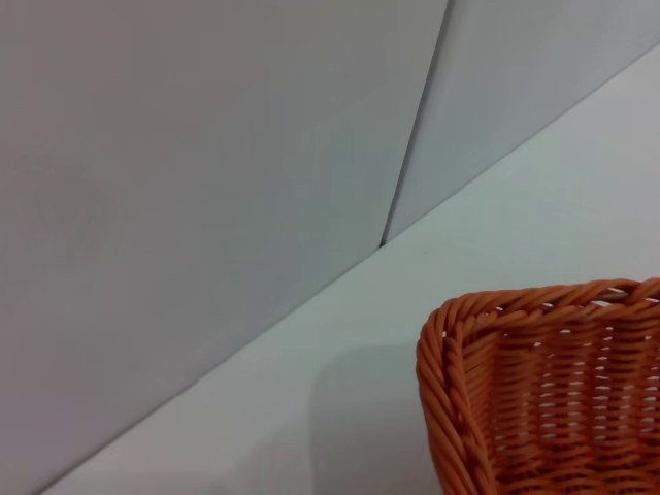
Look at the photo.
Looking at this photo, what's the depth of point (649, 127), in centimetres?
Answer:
49.9 centimetres
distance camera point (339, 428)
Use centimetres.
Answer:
30.7 centimetres
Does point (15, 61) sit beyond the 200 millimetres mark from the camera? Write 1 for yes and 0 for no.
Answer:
0
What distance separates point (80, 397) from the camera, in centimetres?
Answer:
24.4 centimetres
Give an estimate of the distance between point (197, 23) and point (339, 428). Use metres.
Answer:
0.208 metres
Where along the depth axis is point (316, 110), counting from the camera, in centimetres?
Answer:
23.0 centimetres
